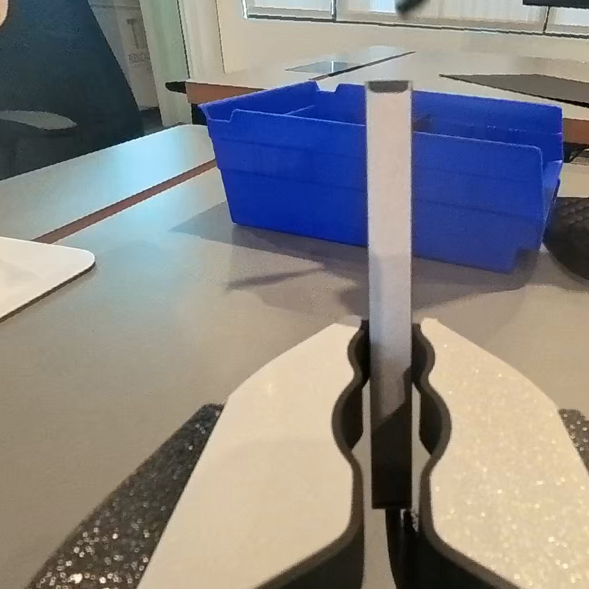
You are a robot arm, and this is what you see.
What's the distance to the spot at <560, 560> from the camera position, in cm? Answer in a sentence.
The spot at <560, 560> is at a depth of 5.9 cm.
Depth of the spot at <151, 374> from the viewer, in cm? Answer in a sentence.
The estimated depth of the spot at <151, 374> from the camera is 30.5 cm.
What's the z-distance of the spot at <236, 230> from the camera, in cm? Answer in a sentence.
The range from the camera to the spot at <236, 230> is 50.5 cm.
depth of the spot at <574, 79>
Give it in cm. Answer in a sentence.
The spot at <574, 79> appears at a camera distance of 116.5 cm.
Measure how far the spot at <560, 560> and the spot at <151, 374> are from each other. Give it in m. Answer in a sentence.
Going straight from the spot at <560, 560> to the spot at <151, 374> covers 0.271 m.
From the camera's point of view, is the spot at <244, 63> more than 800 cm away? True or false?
False
